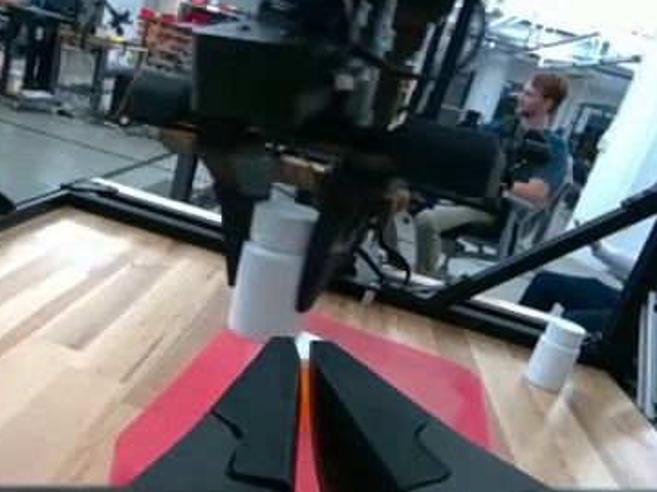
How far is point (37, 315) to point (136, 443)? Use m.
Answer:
0.261
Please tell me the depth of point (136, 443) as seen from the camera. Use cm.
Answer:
26.6
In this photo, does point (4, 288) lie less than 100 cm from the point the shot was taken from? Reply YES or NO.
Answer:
YES.
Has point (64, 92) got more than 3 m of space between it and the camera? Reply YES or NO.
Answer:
YES.
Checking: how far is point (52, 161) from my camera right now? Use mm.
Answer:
3771
